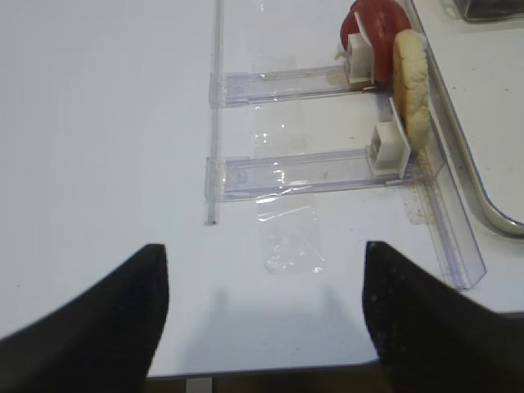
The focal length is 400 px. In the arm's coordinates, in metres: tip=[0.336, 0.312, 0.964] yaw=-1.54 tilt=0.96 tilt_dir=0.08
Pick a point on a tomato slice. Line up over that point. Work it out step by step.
Tomato slice: at (382, 16)
Going straight down, the gripper lands at: (280, 359)
Gap right in the image ≈ 0.092 m
Gap up in the image ≈ 0.244 m
Image right, in the arm's axes = (cos(yaw), sin(yaw)) = (cos(-1.54), sin(-1.54)) = (0.031, -1.000)
Image up, in the arm's axes = (-sin(yaw), cos(yaw)) = (1.000, 0.031)
Move = gap right * image right + gap up * image up = 0.092 * (0.031, -1.000) + 0.244 * (1.000, 0.031) = (0.247, -0.084) m
Goal = tip + move = (0.336, 0.312) + (0.247, -0.084) = (0.583, 0.228) m
Length of the move = sqrt(0.247^2 + (-0.084)^2) = 0.261 m
Lined up before moving (within 0.02 m)? 0.261 >= 0.02, so no
